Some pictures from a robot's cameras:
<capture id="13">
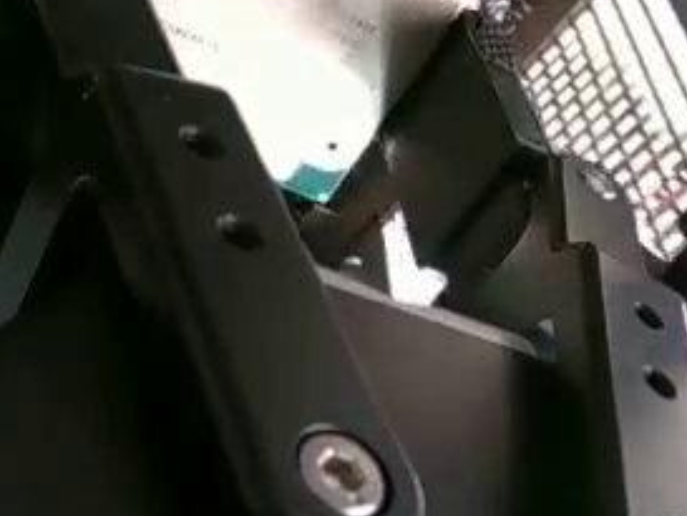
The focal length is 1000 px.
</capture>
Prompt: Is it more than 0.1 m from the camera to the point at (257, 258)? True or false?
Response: False

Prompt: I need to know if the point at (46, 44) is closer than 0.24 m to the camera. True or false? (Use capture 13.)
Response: True

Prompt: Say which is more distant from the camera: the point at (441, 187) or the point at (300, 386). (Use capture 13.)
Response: point at (441, 187)

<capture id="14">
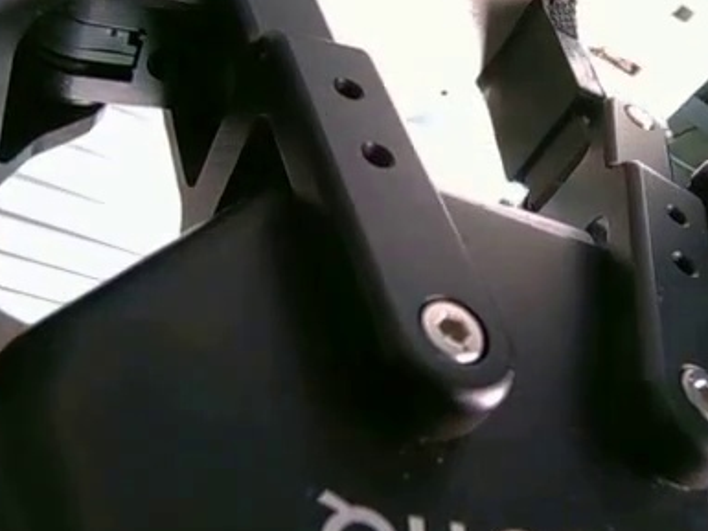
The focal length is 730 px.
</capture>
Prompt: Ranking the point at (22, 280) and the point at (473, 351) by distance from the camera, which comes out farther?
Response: point at (22, 280)

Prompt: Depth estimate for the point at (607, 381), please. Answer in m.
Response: 0.084

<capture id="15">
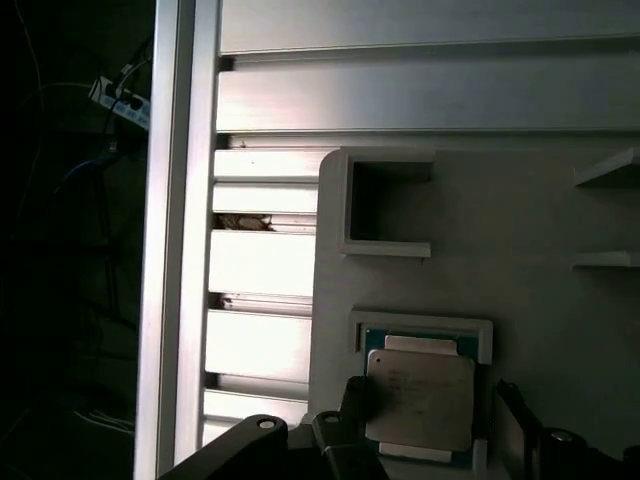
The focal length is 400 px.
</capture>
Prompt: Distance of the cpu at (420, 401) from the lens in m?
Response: 0.151

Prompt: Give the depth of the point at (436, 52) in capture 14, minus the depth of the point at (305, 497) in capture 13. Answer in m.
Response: 0.087

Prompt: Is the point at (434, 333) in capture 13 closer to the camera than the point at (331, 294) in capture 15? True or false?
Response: True

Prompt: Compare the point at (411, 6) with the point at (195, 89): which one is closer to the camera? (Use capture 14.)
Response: point at (195, 89)

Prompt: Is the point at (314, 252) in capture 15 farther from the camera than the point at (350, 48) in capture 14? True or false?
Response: True

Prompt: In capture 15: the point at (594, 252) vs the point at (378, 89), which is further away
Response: point at (378, 89)

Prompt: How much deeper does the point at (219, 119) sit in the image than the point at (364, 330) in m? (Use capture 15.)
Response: 0.036

